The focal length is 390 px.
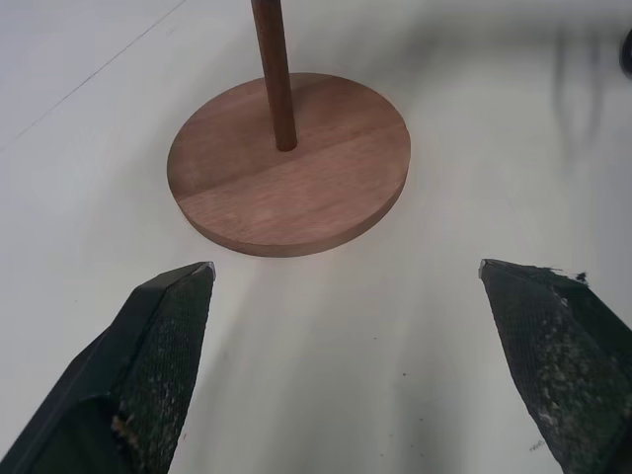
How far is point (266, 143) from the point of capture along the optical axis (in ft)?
0.739

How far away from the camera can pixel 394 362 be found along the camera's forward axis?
16.1 centimetres

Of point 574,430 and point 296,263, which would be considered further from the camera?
point 296,263

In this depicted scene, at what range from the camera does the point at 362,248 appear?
7.59 inches

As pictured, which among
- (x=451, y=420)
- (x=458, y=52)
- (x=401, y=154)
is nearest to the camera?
(x=451, y=420)

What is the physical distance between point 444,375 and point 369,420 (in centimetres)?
3.5

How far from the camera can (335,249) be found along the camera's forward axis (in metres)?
0.194

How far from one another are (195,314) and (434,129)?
0.632 ft

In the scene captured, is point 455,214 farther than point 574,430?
Yes

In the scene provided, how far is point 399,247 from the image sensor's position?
0.191 meters

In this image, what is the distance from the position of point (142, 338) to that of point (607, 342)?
77mm

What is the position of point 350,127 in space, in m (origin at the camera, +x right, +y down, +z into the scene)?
(0.020, -0.064, 0.226)

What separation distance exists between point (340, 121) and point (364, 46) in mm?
94

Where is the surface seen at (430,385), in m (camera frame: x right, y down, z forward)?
(0.045, 0.059, 0.155)

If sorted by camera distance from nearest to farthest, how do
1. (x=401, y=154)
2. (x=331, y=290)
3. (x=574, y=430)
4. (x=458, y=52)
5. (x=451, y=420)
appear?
(x=574, y=430), (x=451, y=420), (x=331, y=290), (x=401, y=154), (x=458, y=52)

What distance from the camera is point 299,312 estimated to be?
0.177m

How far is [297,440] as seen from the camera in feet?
0.484

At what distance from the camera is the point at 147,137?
25.3 cm

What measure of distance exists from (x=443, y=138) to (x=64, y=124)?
0.838ft

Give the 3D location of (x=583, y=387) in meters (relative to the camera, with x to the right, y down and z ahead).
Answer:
(0.045, 0.025, 0.065)

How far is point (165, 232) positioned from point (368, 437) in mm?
142

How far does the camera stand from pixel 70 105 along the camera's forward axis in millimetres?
282

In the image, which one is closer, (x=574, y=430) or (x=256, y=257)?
(x=574, y=430)
